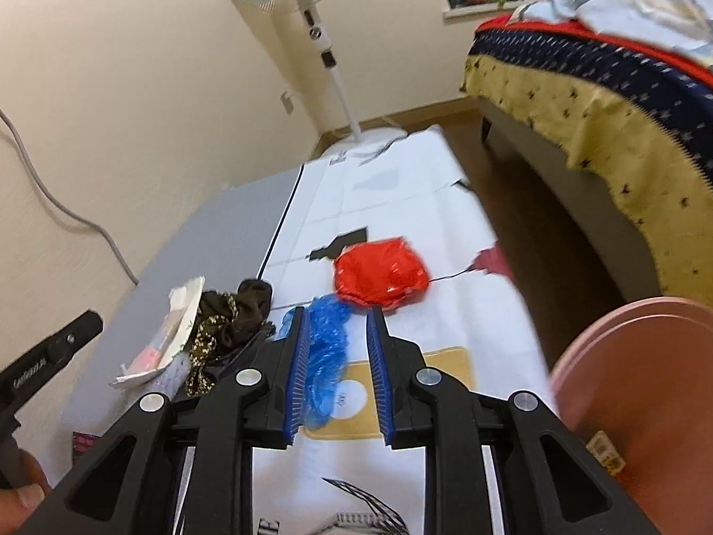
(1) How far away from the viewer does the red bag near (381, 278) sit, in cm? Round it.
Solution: That's 24 centimeters.
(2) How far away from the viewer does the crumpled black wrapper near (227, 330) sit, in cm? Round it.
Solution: That's 25 centimeters.
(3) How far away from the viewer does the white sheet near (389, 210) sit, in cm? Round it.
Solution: That's 35 centimeters.
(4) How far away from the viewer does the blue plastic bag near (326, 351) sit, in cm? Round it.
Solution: That's 21 centimeters.
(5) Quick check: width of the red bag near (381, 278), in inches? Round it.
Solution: The red bag near (381, 278): about 3 inches.
